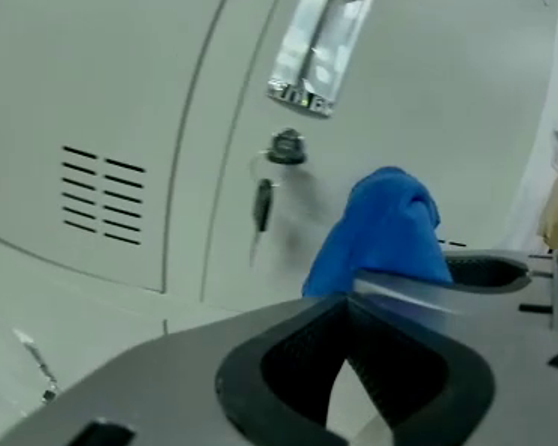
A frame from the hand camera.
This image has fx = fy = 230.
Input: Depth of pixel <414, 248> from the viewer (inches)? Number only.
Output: 3.8
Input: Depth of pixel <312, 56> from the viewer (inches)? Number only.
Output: 4.6
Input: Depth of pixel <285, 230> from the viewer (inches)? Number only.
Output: 6.6
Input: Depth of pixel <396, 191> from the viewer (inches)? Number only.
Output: 4.0
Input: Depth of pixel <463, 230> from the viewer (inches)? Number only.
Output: 7.1
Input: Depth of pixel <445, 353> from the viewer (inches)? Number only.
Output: 2.1
